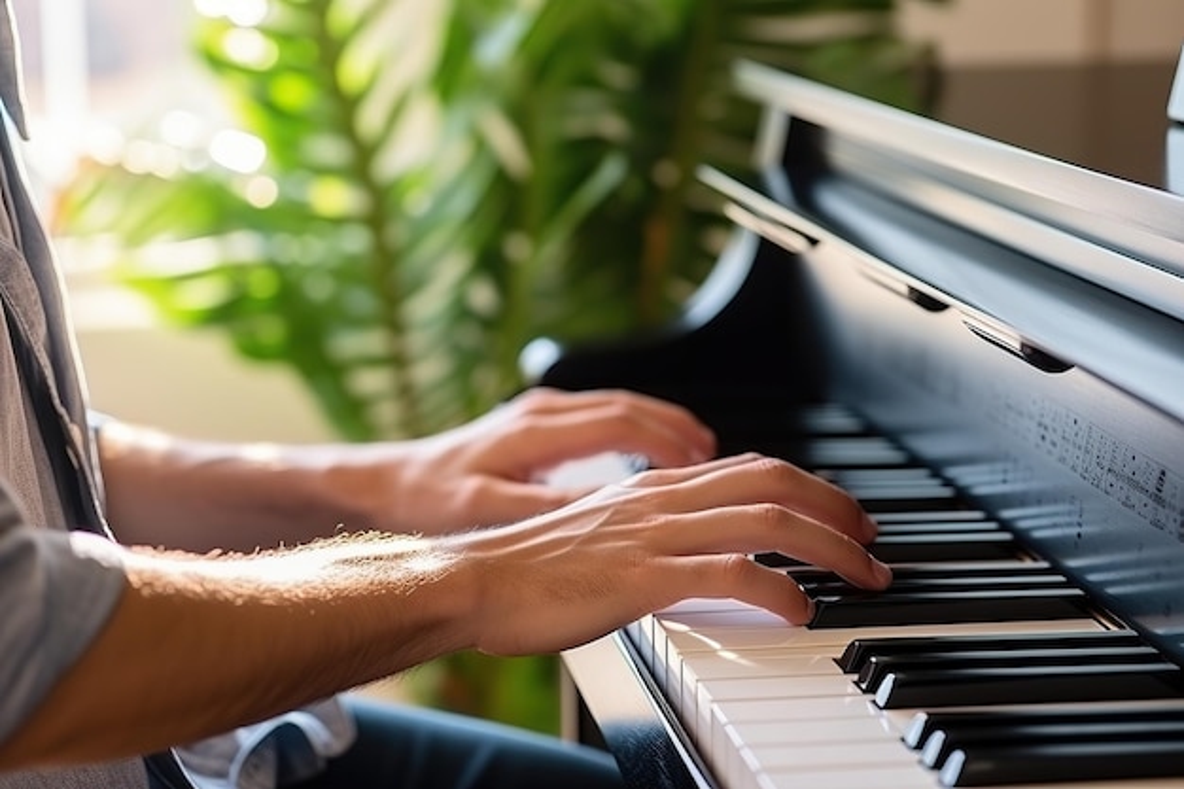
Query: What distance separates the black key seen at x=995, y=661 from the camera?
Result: Depth: 33.6 in.
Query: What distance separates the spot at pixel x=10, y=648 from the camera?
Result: Depth: 29.1 in.
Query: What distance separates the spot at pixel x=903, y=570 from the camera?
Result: Depth: 37.2 in.
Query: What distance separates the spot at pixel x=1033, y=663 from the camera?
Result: Depth: 33.5 in.
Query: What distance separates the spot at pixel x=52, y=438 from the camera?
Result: Depth: 38.7 in.
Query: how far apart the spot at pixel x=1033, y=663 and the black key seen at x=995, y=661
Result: That's roughly 0.4 in.
